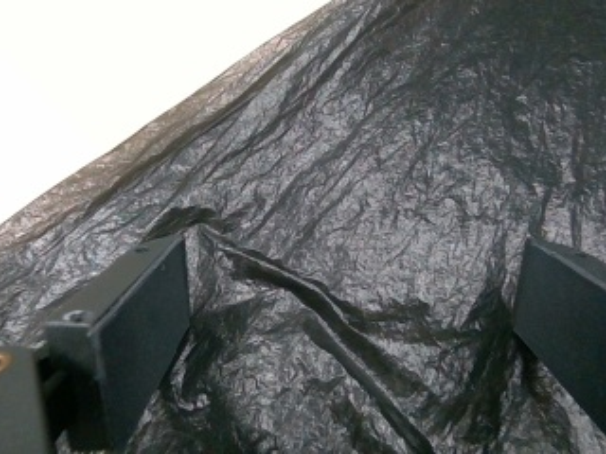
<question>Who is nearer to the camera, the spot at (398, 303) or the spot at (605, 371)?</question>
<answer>the spot at (605, 371)</answer>
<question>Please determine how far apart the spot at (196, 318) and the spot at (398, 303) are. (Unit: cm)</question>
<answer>6.3 centimetres</answer>
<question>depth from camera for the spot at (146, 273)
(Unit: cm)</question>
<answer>7.5 centimetres</answer>
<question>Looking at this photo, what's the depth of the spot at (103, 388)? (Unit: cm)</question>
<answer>6.2 centimetres</answer>
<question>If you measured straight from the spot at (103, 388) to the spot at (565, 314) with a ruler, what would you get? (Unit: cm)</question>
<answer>9.1 centimetres</answer>
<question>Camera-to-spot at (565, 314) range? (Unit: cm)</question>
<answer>8.8 centimetres</answer>
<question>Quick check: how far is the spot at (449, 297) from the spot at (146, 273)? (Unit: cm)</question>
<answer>9.7 centimetres</answer>
